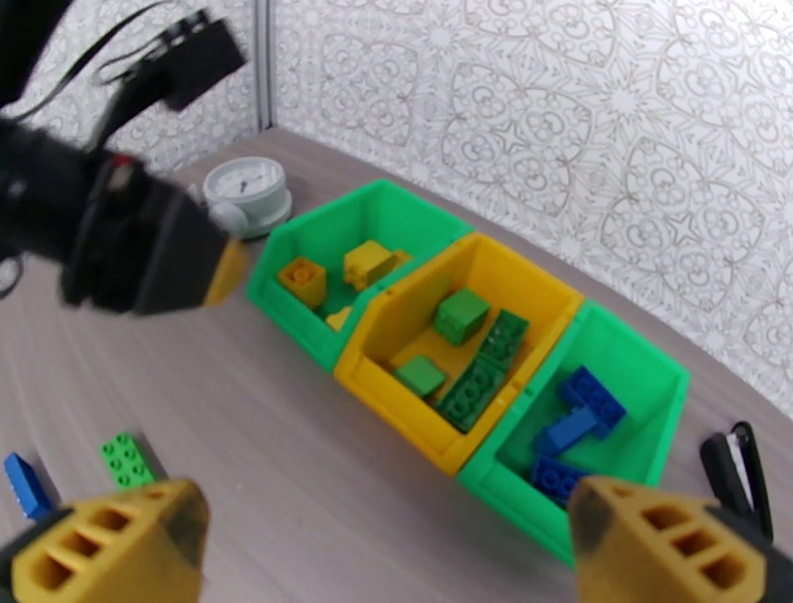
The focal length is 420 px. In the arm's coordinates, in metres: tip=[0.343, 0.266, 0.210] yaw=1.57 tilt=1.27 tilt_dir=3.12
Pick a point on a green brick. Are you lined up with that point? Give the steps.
Green brick: at (461, 314)
Going straight down, the gripper lands at: (379, 589)
Offset right in the picture ~ 0.066 m
Offset up in the picture ~ 0.223 m
Picture right, in the arm's axes = (cos(yaw), sin(yaw)) = (cos(1.57), sin(1.57)) = (0.001, 1.000)
Picture up, in the arm's axes = (-sin(yaw), cos(yaw)) = (-1.000, 0.001)
Move = offset right * picture right + offset up * picture up = 0.066 * (0.001, 1.000) + 0.223 * (-1.000, 0.001) = (-0.223, 0.066) m
Goal = tip + move = (0.343, 0.266) + (-0.223, 0.066) = (0.120, 0.332) m
Length of the move = sqrt((-0.223)**2 + 0.066**2) = 0.233 m
Lined up (within 0.02 m)? 0.233 >= 0.02, so no
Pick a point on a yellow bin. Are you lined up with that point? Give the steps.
Yellow bin: at (395, 331)
Going straight down, the gripper lands at: (379, 589)
Offset right in the picture ~ 0.008 m
Offset up in the picture ~ 0.196 m
Picture right, in the arm's axes = (cos(yaw), sin(yaw)) = (cos(1.57), sin(1.57)) = (0.001, 1.000)
Picture up, in the arm's axes = (-sin(yaw), cos(yaw)) = (-1.000, 0.001)
Move = offset right * picture right + offset up * picture up = 0.008 * (0.001, 1.000) + 0.196 * (-1.000, 0.001) = (-0.196, 0.008) m
Goal = tip + move = (0.343, 0.266) + (-0.196, 0.008) = (0.147, 0.274) m
Length of the move = sqrt((-0.196)**2 + 0.008**2) = 0.196 m
Lined up (within 0.02 m)? 0.196 >= 0.02, so no
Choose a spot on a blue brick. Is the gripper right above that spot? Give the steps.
Blue brick: at (582, 390)
Going straight down, the gripper lands at: (379, 589)
Offset right in the picture ~ 0.174 m
Offset up in the picture ~ 0.155 m
Picture right, in the arm's axes = (cos(yaw), sin(yaw)) = (cos(1.57), sin(1.57)) = (0.001, 1.000)
Picture up, in the arm's axes = (-sin(yaw), cos(yaw)) = (-1.000, 0.001)
Move = offset right * picture right + offset up * picture up = 0.174 * (0.001, 1.000) + 0.155 * (-1.000, 0.001) = (-0.155, 0.174) m
Goal = tip + move = (0.343, 0.266) + (-0.155, 0.174) = (0.188, 0.440) m
Length of the move = sqrt((-0.155)**2 + 0.174**2) = 0.233 m
Lined up (within 0.02 m)? 0.233 >= 0.02, so no
